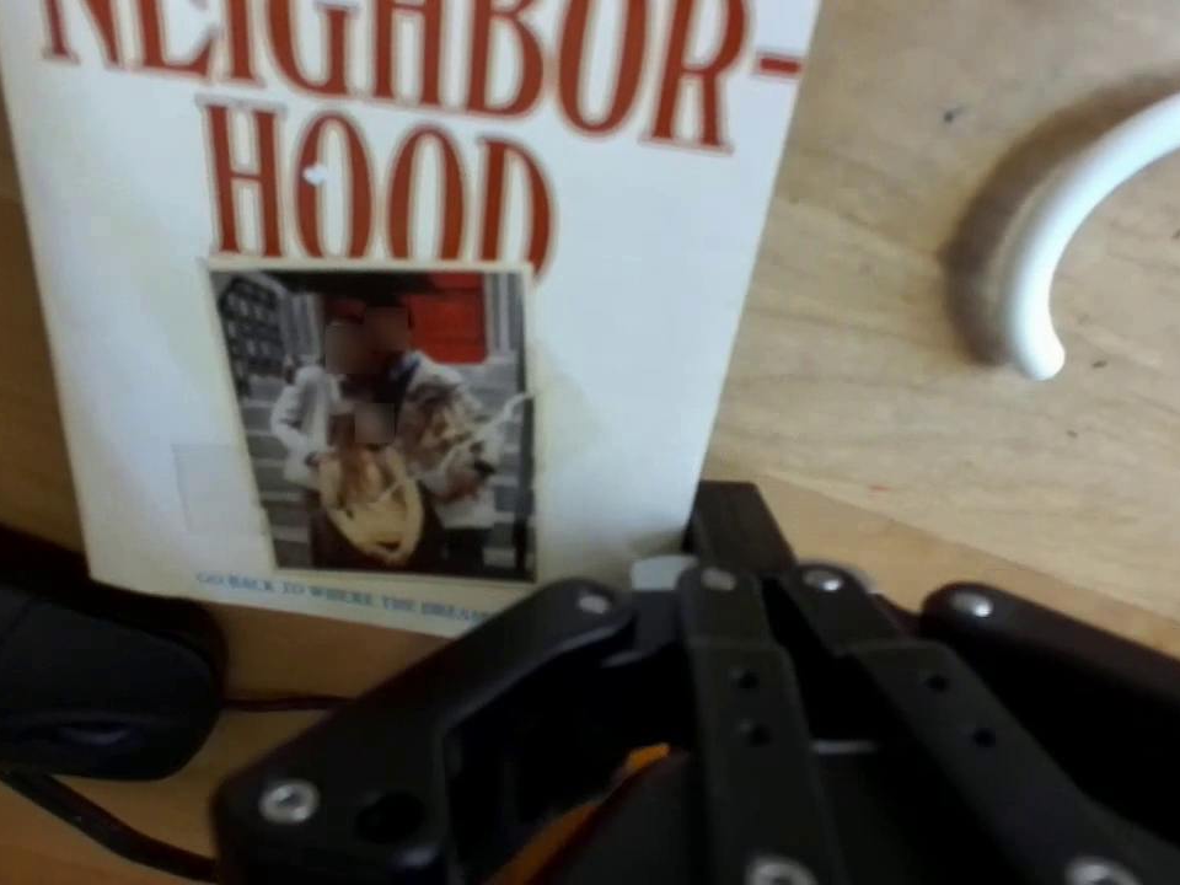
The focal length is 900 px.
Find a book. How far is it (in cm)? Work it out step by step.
Position in the image: (398, 207)
Endpoints: (46, 317), (739, 317)
Apparent size = 739 - 46 = 693 px
Actual size ~ 10.8 cm
Depth = focal length * actual size / apparent size = 900 * 10.8 / 693 = 14.0 cm
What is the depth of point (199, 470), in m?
0.16
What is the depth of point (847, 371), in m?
0.16
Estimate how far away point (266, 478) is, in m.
0.16
